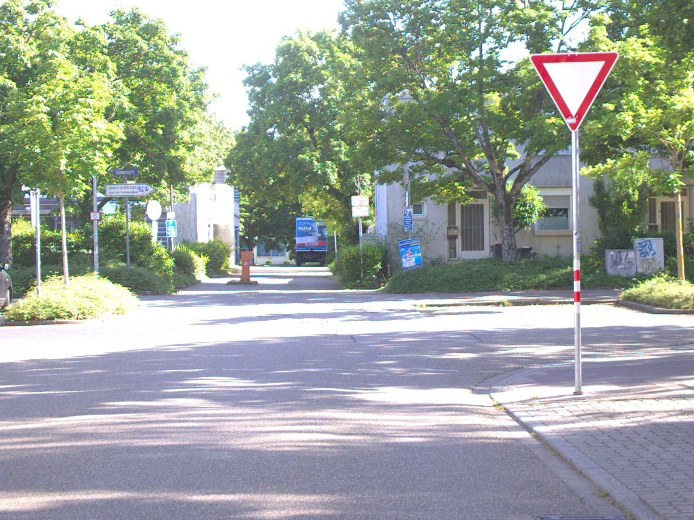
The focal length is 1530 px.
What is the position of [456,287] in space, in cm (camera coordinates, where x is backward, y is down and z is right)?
(-4096, 74, 293)

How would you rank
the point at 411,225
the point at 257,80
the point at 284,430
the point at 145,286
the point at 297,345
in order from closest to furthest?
the point at 284,430
the point at 297,345
the point at 145,286
the point at 411,225
the point at 257,80

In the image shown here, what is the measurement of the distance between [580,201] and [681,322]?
25.5 m

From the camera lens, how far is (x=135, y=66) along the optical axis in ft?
136

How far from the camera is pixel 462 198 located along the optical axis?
171 ft

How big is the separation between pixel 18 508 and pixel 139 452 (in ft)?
7.66

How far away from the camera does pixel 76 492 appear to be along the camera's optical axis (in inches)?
369

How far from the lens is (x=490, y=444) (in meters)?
11.7

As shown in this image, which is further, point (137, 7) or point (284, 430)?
point (137, 7)

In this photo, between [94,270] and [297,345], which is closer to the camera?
[297,345]

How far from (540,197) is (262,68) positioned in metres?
28.8

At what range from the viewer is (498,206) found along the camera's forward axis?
172 feet

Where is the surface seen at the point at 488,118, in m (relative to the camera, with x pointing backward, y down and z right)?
(-43.49, -4.02, 4.03)

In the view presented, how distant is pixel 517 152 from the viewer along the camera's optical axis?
4450cm

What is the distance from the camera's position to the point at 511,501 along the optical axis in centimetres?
901

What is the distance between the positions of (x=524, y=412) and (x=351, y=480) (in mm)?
4141

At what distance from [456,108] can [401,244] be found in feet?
37.1

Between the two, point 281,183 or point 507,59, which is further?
point 281,183

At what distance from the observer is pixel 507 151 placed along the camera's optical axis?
42749 millimetres

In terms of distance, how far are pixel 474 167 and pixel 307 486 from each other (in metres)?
35.4

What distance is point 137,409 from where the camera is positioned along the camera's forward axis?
14165 mm

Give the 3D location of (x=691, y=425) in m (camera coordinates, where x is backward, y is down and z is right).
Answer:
(-11.94, 1.28, 2.69)

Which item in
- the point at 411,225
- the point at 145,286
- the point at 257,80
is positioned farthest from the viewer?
the point at 257,80
